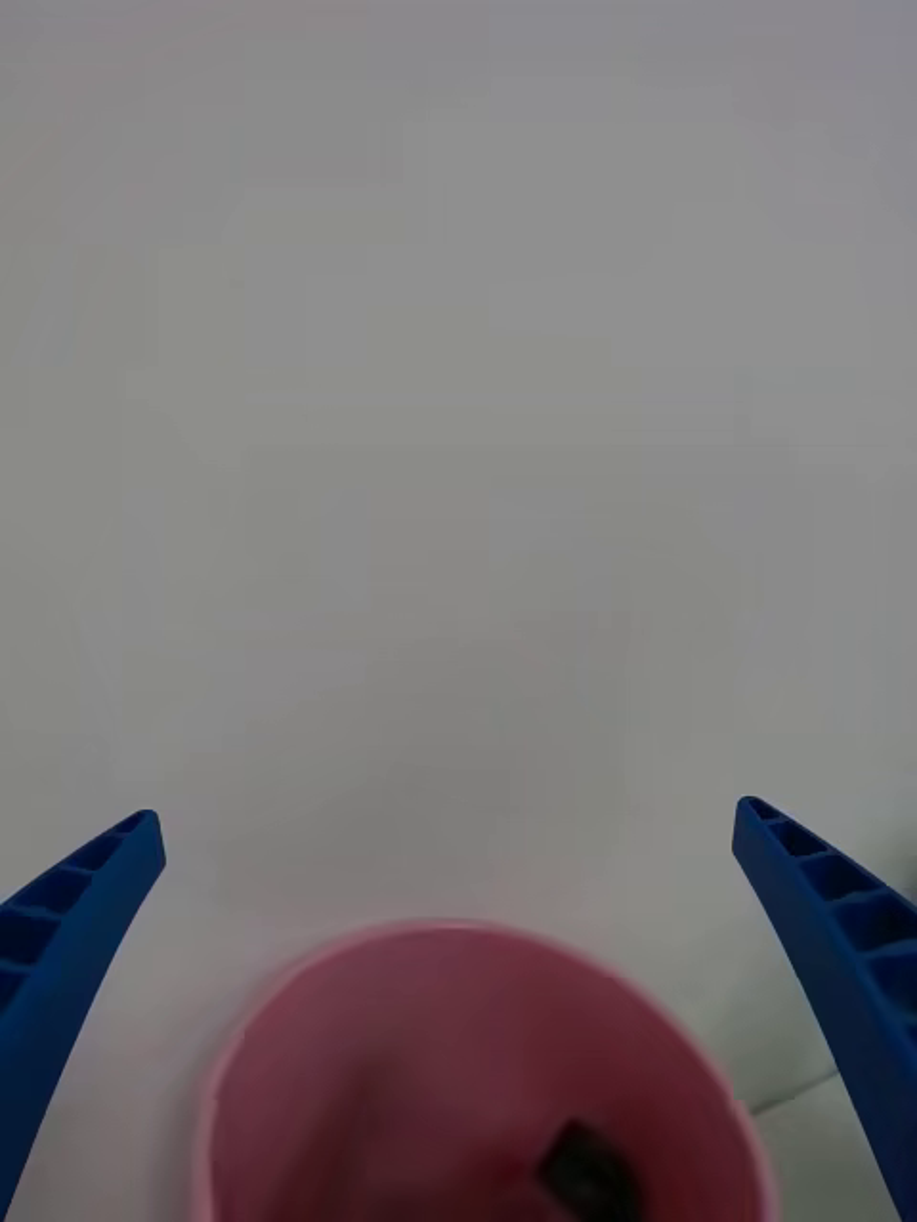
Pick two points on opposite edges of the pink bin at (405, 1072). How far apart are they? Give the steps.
Physical size ≈ 16.0 cm
Opposite edges: (214, 1073), (717, 1073)
Apparent size = 717 - 214 = 503 px
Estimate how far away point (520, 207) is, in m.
0.229
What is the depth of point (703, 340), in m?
0.274
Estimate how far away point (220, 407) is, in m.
0.207
